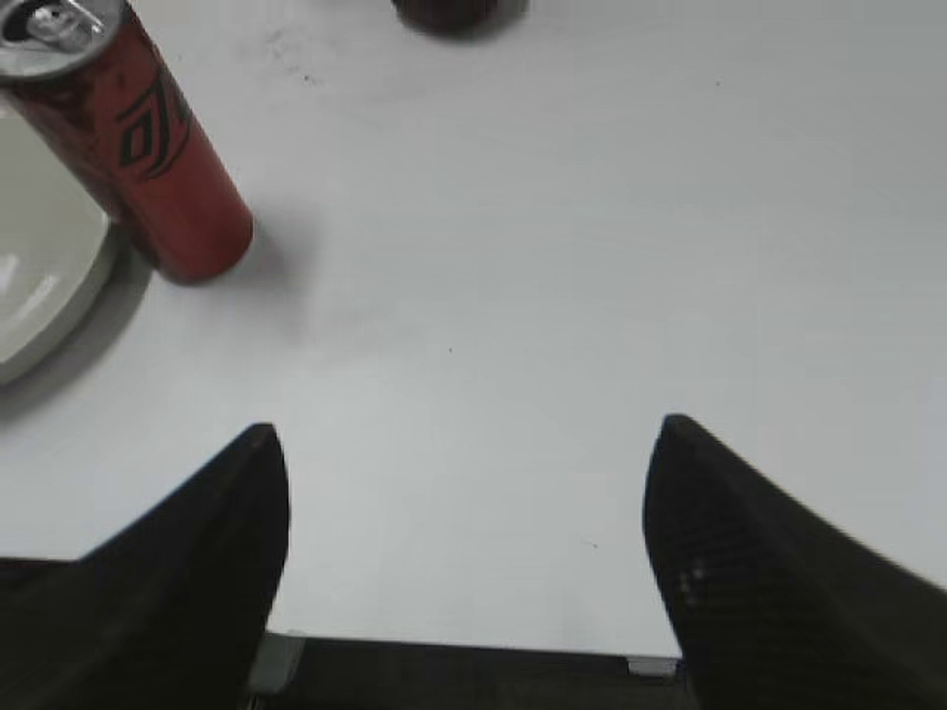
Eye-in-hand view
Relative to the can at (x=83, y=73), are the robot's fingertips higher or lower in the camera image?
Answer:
lower
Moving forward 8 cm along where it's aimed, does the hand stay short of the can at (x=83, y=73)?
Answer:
yes
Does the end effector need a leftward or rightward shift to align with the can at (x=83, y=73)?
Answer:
left
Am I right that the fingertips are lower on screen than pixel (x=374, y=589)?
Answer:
no
